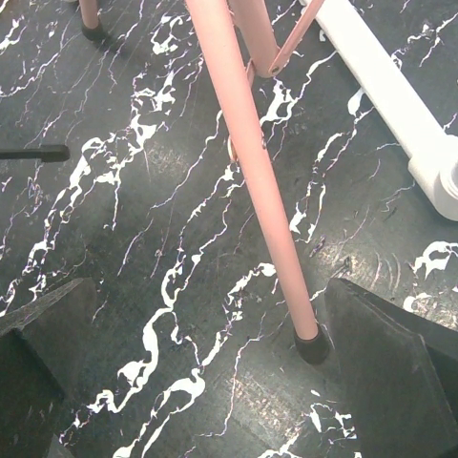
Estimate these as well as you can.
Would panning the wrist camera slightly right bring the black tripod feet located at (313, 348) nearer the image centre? yes
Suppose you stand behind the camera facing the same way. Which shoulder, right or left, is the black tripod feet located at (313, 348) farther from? left
